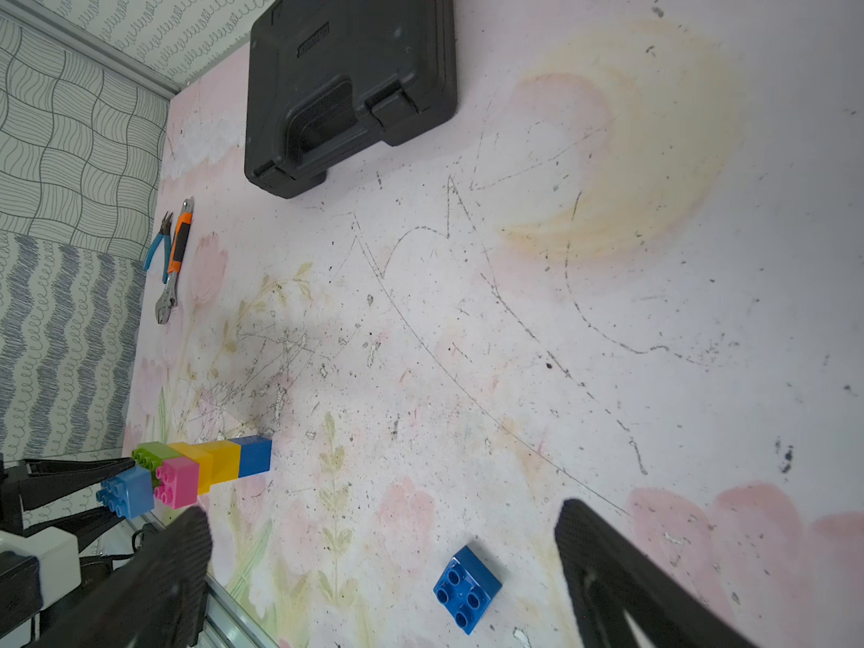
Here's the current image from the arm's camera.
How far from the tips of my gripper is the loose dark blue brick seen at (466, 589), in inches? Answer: approximately 7.7 inches
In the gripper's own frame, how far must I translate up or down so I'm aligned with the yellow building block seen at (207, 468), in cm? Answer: down: 18.0 centimetres
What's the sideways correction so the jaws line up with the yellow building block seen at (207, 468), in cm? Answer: left: 16.1 centimetres
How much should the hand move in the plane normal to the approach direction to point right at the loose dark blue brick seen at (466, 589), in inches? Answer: right: 2.2 inches, down: 6.7 inches
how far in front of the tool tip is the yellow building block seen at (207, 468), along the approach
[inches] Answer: approximately 7.0 inches
